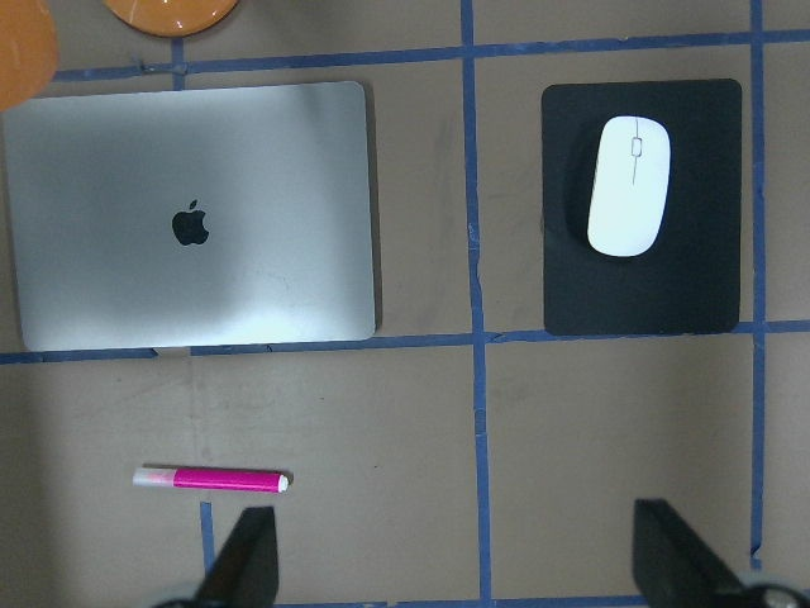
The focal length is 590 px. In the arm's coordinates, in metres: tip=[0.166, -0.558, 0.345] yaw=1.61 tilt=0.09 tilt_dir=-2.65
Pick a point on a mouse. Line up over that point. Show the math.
Mouse: pixel (630, 177)
Spot straight below the gripper: (438, 364)
Error right in the picture ≈ 0.154 m
Error up in the picture ≈ 0.150 m
Picture right, in the arm's axes = (cos(yaw), sin(yaw)) = (cos(1.61), sin(1.61)) = (-0.039, 0.999)
Picture up, in the arm's axes = (-sin(yaw), cos(yaw)) = (-0.999, -0.039)
Move = error right * picture right + error up * picture up = 0.154 * (-0.039, 0.999) + 0.150 * (-0.999, -0.039) = (-0.156, 0.148) m
New position = tip + move = (0.166, -0.558) + (-0.156, 0.148) = (0.010, -0.410) m
Distance to move = sqrt((-0.156)^2 + 0.148^2) = 0.215 m
Lined up before the move (within 0.02 m)? 0.215 >= 0.02, so no
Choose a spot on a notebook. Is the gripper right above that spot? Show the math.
Notebook: pixel (184, 218)
Spot straight below the gripper: (438, 364)
Error right in the picture ≈ -0.212 m
Error up in the picture ≈ 0.128 m
Picture right, in the arm's axes = (cos(yaw), sin(yaw)) = (cos(1.61), sin(1.61)) = (-0.039, 0.999)
Picture up, in the arm's axes = (-sin(yaw), cos(yaw)) = (-0.999, -0.039)
Move = error right * picture right + error up * picture up = -0.212 * (-0.039, 0.999) + 0.128 * (-0.999, -0.039) = (-0.120, -0.217) m
New position = tip + move = (0.166, -0.558) + (-0.120, -0.217) = (0.046, -0.775) m
Distance to move = sqrt((-0.120)^2 + (-0.217)^2) = 0.248 m
Lined up (within 0.02 m)? 0.248 >= 0.02, so no
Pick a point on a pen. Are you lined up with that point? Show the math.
Pen: pixel (156, 478)
Spot straight below the gripper: (438, 364)
Error right in the picture ≈ -0.249 m
Error up in the picture ≈ -0.096 m
Picture right, in the arm's axes = (cos(yaw), sin(yaw)) = (cos(1.61), sin(1.61)) = (-0.039, 0.999)
Picture up, in the arm's axes = (-sin(yaw), cos(yaw)) = (-0.999, -0.039)
Move = error right * picture right + error up * picture up = -0.249 * (-0.039, 0.999) + (-0.096) * (-0.999, -0.039) = (0.106, -0.245) m
New position = tip + move = (0.166, -0.558) + (0.106, -0.245) = (0.272, -0.803) m
Distance to move = sqrt(0.106^2 + (-0.245)^2) = 0.267 m
Lined up (within 0.02 m)? 0.267 >= 0.02, so no
